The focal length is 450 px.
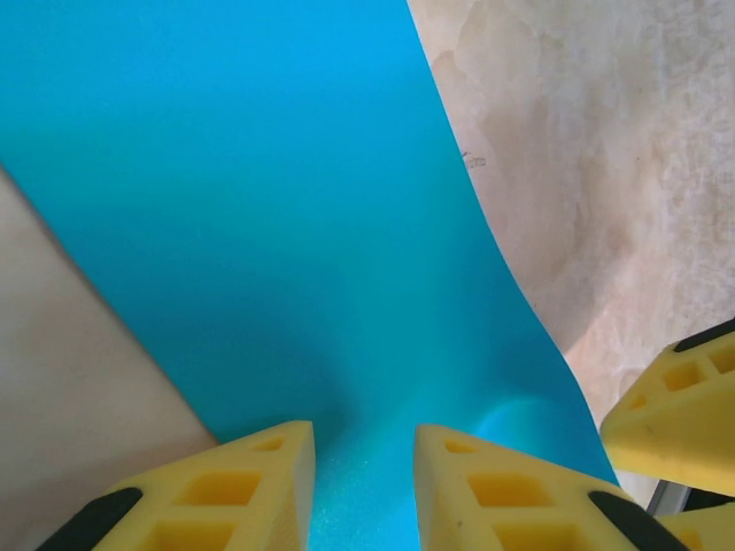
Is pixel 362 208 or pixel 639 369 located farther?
pixel 639 369

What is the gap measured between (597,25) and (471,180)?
0.383 ft

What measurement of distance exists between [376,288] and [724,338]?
97mm

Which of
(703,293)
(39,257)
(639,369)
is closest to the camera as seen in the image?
(39,257)

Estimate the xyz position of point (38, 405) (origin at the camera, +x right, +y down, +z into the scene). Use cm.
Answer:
(-4.8, 1.9, 6.7)

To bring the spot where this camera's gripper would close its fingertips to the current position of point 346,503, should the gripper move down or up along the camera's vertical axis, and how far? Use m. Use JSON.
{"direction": "down", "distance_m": 0.018}

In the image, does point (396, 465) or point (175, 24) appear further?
point (396, 465)

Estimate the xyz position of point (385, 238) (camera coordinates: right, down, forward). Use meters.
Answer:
(0.006, -0.010, 0.110)

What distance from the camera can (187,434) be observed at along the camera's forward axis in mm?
82

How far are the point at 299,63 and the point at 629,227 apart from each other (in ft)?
0.626

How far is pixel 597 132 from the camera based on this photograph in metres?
0.192

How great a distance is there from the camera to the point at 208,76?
8.2 centimetres

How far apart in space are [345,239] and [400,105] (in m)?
0.039

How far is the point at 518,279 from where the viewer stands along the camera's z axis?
15.4cm

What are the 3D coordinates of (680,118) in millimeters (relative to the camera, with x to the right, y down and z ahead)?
(192, -96, 267)

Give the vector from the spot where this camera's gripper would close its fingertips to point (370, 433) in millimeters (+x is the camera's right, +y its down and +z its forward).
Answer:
(2, 3, 15)

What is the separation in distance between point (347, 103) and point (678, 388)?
11.7 cm

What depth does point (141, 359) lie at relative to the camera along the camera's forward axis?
3.01 inches

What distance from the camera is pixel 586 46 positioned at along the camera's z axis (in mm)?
183

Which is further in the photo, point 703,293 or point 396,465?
point 703,293

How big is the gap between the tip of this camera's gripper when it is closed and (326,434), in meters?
0.011

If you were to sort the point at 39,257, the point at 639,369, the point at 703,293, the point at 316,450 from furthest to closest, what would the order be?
the point at 703,293
the point at 639,369
the point at 316,450
the point at 39,257

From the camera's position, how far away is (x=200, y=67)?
0.265 feet

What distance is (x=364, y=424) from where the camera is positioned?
0.354 feet

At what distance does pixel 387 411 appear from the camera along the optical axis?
113mm

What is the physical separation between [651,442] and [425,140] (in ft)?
0.332

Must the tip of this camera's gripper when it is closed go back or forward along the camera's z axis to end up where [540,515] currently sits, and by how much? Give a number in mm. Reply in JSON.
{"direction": "back", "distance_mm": 36}
